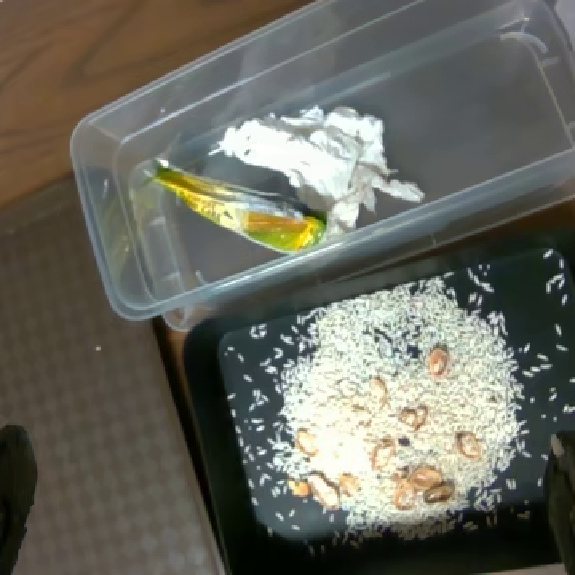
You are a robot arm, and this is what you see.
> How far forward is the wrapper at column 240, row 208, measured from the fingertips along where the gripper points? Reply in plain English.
To be level with the wrapper at column 240, row 208, the gripper must still advance 11.1 inches.
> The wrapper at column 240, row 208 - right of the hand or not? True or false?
False.
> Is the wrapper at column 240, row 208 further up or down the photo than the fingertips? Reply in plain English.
The wrapper at column 240, row 208 is further up in the photo.
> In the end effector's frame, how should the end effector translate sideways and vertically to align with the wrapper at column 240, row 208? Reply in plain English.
To line the gripper up with the wrapper at column 240, row 208 in its own frame, it should move 1.3 inches left and 1.2 inches down.
